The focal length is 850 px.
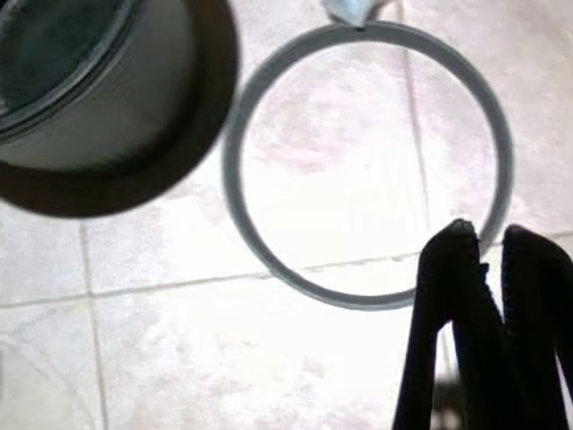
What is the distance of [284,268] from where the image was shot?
2.440 feet

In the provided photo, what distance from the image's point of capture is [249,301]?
0.746 meters

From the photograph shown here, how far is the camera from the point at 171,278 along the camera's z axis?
0.758m

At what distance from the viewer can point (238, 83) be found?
77.6 cm

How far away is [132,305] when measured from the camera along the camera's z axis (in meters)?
0.759

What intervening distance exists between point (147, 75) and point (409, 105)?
8.87 inches

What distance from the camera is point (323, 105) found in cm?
76.2

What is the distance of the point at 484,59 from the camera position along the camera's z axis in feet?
2.472

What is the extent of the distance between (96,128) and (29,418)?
26.4 cm

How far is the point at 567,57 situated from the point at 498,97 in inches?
2.89

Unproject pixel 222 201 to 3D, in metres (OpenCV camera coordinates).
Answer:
(-0.052, -0.010, 0.761)

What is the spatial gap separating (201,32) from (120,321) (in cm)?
26.3

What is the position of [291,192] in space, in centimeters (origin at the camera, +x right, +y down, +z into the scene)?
(0.7, -1.9, 75.5)

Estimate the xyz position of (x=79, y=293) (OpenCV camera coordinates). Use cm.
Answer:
(-17.4, 6.9, 76.7)

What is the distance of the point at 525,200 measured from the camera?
2.385 ft

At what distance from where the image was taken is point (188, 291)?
0.754 m

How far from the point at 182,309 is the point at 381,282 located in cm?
17.3

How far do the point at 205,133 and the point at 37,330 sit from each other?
0.223 metres
